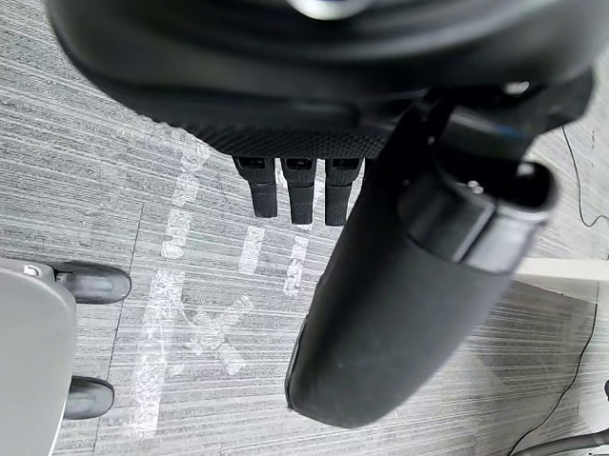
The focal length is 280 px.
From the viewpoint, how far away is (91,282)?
497mm

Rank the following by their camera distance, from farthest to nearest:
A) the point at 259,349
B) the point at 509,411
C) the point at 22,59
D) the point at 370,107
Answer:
the point at 509,411, the point at 259,349, the point at 22,59, the point at 370,107

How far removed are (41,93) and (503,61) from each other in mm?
667

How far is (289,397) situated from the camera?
0.250 feet

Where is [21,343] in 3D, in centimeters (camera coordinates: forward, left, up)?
(22.6, 22.3, -9.1)

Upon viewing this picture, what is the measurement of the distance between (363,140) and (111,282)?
581 millimetres

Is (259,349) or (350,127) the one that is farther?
(259,349)

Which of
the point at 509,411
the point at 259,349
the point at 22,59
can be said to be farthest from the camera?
the point at 509,411

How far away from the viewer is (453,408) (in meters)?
0.946

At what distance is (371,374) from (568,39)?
64mm

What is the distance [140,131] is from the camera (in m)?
0.552

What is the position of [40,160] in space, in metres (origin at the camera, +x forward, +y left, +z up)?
(0.482, 0.429, 0.110)

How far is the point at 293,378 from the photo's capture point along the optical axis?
0.234ft

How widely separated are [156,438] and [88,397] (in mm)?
158

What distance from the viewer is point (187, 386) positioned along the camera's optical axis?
579 millimetres

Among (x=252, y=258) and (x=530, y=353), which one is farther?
(x=530, y=353)

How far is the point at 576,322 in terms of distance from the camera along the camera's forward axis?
138.6 centimetres

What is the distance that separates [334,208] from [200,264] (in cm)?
49.9

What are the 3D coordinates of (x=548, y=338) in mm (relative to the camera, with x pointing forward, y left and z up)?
(1256, -1156, -522)

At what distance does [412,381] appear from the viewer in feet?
0.191

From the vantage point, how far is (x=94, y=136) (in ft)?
1.699

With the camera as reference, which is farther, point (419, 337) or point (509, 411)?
point (509, 411)

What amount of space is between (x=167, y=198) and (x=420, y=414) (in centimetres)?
97.3
